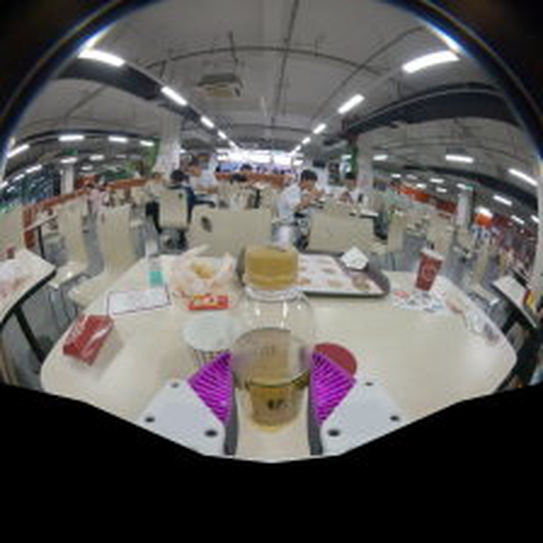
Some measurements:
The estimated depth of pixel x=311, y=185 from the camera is 234.2 cm.
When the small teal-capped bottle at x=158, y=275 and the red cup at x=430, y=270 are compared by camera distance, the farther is the red cup.
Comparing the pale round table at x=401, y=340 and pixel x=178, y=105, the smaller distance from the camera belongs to the pale round table at x=401, y=340.
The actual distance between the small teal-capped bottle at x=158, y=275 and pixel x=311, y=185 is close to 225.9 cm.
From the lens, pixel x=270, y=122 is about 581.7 cm away.
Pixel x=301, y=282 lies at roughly 53.8 cm from the camera.
